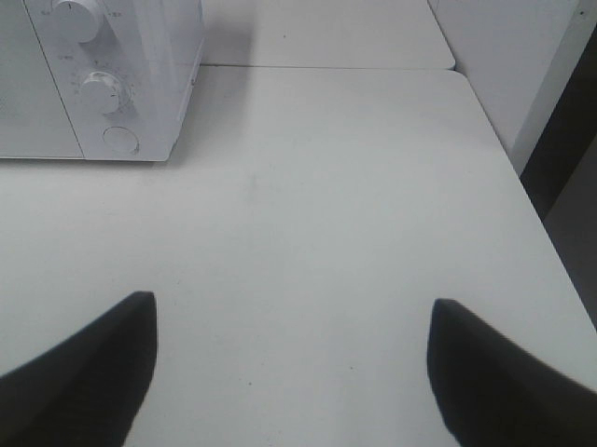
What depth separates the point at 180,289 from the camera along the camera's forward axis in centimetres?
42.1

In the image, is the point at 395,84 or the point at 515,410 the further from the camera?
the point at 395,84

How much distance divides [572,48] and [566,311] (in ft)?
0.88

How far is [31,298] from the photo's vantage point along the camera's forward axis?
412 millimetres

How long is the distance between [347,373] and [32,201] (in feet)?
1.21

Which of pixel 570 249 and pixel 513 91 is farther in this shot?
pixel 570 249

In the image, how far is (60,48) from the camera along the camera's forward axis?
16.79 inches

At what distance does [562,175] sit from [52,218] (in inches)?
42.47

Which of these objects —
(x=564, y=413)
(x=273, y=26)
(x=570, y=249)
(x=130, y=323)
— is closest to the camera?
(x=564, y=413)

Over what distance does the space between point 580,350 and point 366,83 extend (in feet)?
1.41

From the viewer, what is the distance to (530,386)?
8.1 cm

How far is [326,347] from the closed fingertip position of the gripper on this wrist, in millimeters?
277

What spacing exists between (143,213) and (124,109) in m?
0.11

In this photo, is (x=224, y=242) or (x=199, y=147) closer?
(x=224, y=242)

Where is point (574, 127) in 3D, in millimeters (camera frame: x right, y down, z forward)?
(586, -168, 1004)

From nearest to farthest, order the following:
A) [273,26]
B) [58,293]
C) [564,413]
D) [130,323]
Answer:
[564,413] < [130,323] < [58,293] < [273,26]

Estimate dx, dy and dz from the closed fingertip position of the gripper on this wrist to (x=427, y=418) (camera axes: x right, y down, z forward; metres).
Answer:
(0.094, 0.125, 0.225)

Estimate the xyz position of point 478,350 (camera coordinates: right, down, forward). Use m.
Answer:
(0.037, 0.030, 0.096)

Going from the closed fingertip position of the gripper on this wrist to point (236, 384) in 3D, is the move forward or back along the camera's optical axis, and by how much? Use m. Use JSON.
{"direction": "forward", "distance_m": 0.240}

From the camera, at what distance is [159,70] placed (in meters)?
0.48

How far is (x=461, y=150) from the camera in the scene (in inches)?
22.33

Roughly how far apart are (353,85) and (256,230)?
0.30 metres

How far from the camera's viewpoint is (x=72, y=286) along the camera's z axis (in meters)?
0.42

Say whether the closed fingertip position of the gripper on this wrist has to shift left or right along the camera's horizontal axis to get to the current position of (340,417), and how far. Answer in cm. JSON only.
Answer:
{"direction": "right", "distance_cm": 3.1}

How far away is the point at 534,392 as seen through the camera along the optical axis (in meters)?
0.08

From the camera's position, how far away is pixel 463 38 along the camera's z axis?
0.71 meters

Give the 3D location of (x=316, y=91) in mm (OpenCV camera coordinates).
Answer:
(25, -160, 652)
